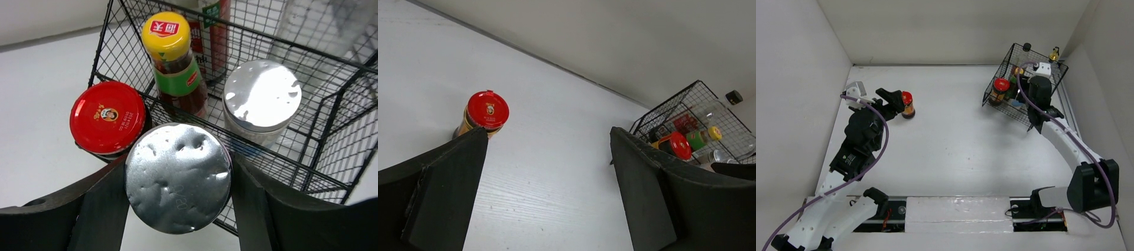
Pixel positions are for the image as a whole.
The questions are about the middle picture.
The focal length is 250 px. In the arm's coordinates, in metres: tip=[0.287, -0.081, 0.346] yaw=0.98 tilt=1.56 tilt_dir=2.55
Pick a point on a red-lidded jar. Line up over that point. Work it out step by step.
Red-lidded jar: pixel (486, 113)
Where the gripper would land: (447, 231)
Error right in the image: about -0.004 m
Error up in the image: about 0.139 m
Image right, in the arm's axes = (cos(yaw), sin(yaw)) = (cos(0.98), sin(0.98)) = (0.557, 0.830)
Image up, in the arm's axes = (-sin(yaw), cos(yaw)) = (-0.830, 0.557)
Move = error right * image right + error up * image up = -0.004 * (0.557, 0.830) + 0.139 * (-0.830, 0.557) = (-0.118, 0.074) m
Goal = tip + move = (0.287, -0.081) + (-0.118, 0.074) = (0.169, -0.007) m
Length of the move = sqrt((-0.118)^2 + 0.074^2) = 0.139 m
Already lined up (within 0.02 m)? 0.139 >= 0.02, so no
